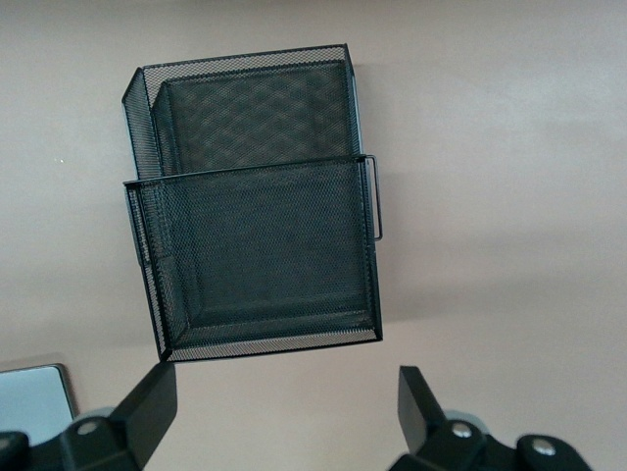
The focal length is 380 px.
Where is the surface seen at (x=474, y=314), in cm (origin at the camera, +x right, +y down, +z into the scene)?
(23.7, 11.5, 56.4)

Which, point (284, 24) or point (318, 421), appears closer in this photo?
point (284, 24)

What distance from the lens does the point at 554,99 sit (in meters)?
0.515

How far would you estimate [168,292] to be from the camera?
0.439 meters

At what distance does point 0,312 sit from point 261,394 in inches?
16.06

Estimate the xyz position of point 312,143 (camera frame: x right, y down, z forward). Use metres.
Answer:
(-0.005, -0.128, 0.522)

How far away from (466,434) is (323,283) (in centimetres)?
44.9

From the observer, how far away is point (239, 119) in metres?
0.516

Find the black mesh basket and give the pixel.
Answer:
(246,167)

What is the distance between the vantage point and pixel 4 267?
0.549m

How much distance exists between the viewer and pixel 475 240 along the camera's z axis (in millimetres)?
546

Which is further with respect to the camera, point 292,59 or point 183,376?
point 183,376

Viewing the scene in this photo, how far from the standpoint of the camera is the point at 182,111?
0.513 meters

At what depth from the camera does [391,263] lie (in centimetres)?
55.1

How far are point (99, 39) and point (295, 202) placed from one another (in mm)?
337

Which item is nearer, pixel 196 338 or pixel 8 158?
pixel 196 338

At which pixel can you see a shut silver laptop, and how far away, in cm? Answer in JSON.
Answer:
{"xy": [34, 402], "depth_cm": 58.1}

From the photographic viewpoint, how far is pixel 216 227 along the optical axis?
534mm

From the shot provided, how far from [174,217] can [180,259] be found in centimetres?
5.4
